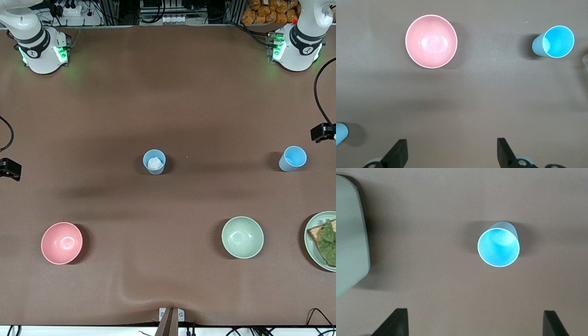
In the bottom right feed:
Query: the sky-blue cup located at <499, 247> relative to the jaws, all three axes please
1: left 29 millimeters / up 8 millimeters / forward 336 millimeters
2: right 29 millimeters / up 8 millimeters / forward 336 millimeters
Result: 2
